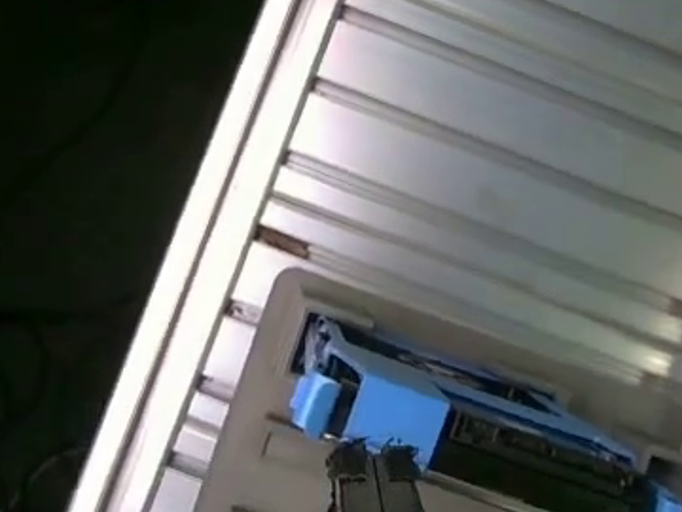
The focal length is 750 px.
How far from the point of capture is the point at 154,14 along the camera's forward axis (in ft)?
3.87

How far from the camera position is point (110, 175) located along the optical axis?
118.3 centimetres

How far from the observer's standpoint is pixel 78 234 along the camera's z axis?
1183 millimetres

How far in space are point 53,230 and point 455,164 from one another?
95.2 centimetres

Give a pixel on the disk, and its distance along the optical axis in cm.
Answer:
(510,429), 22.7 cm

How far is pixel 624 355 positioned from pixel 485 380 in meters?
0.09

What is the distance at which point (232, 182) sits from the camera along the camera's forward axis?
0.38 meters

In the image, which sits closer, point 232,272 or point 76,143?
point 232,272

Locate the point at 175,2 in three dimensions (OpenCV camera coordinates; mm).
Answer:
(-270, -411, 1182)

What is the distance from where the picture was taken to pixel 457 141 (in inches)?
14.91

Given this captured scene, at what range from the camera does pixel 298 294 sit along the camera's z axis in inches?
14.30

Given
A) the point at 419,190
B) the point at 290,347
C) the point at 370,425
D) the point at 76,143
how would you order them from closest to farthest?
the point at 370,425 → the point at 290,347 → the point at 419,190 → the point at 76,143

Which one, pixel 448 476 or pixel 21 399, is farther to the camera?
pixel 21 399

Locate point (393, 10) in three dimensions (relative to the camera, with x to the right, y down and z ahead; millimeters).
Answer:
(26, -125, 374)

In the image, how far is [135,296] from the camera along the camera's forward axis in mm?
1193

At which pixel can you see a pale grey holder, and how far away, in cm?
[268, 313], 36.7 cm

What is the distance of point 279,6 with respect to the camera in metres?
0.37

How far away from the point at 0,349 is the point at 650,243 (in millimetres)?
1073

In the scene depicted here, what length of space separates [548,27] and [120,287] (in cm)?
94.7
